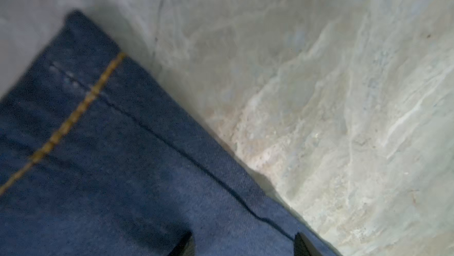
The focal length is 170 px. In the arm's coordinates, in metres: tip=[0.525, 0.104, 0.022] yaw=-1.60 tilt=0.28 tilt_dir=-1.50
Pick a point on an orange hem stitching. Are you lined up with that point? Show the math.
Orange hem stitching: pixel (67, 126)
Going straight down, the gripper lands at: (240, 227)
Gap right in the picture ~ -0.059 m
Gap up in the picture ~ 0.066 m
Picture right, in the arm's axes = (cos(yaw), sin(yaw)) = (cos(-1.60), sin(-1.60)) = (-0.029, -1.000)
Picture up, in the arm's axes = (-sin(yaw), cos(yaw)) = (1.000, -0.029)
Move = gap right * picture right + gap up * picture up = -0.059 * (-0.029, -1.000) + 0.066 * (1.000, -0.029) = (0.068, 0.057) m
Goal = tip + move = (0.525, 0.104) + (0.068, 0.057) = (0.593, 0.161) m
Length of the move = sqrt(0.068**2 + 0.057**2) = 0.089 m
Lined up (within 0.02 m)? 0.089 >= 0.02, so no
